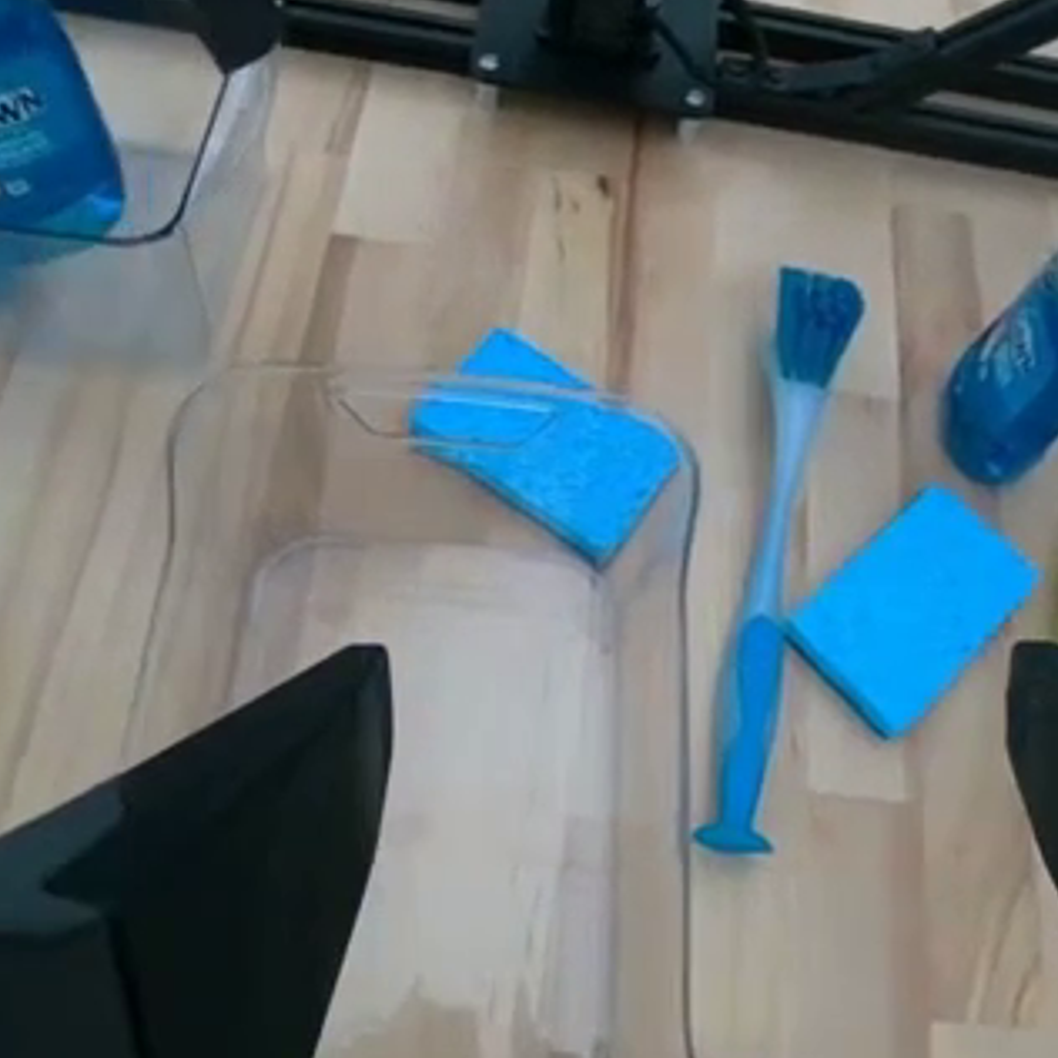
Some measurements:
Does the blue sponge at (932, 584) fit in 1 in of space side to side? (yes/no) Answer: no
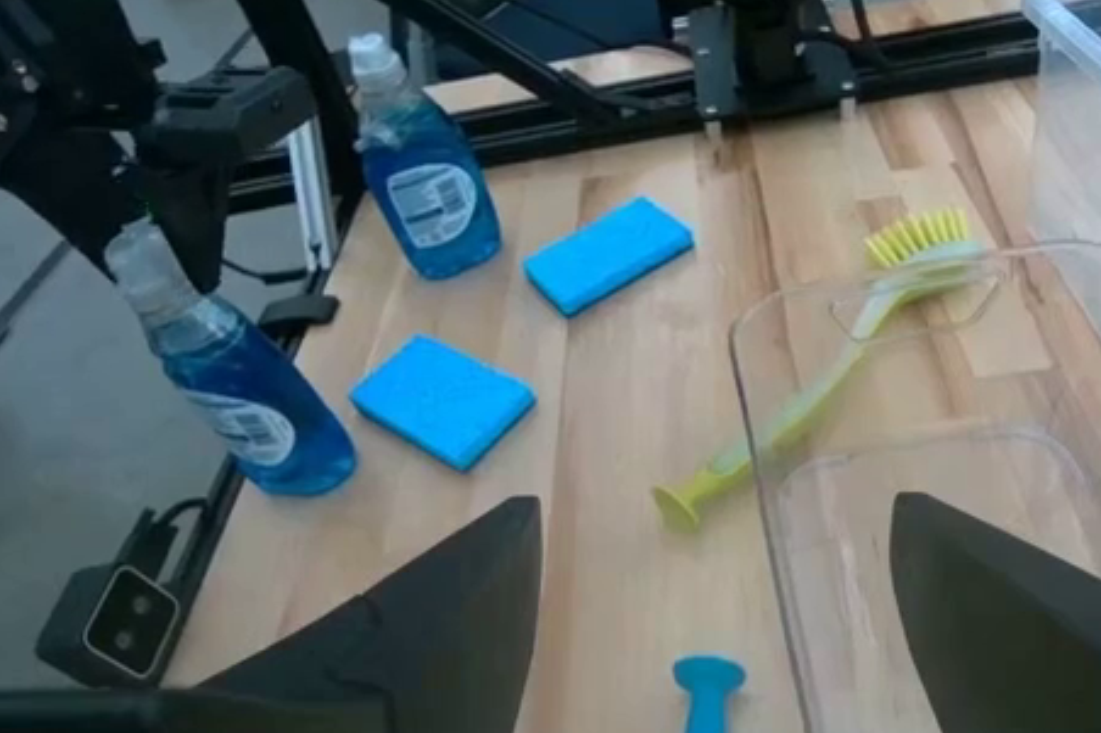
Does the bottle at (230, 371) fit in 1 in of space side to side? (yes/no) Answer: no
